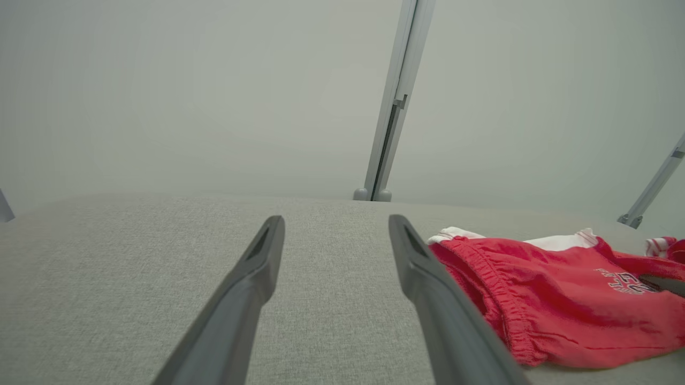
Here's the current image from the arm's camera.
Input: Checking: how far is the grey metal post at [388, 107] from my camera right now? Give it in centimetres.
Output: 66.2 centimetres.
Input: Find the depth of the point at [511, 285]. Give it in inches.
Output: 8.8 inches.
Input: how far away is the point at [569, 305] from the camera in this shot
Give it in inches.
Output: 8.5 inches.
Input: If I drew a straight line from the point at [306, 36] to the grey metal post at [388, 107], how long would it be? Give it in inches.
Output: 9.8 inches.
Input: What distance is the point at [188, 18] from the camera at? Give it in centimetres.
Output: 51.2 centimetres.
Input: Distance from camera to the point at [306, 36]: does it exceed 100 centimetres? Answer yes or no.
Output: No.
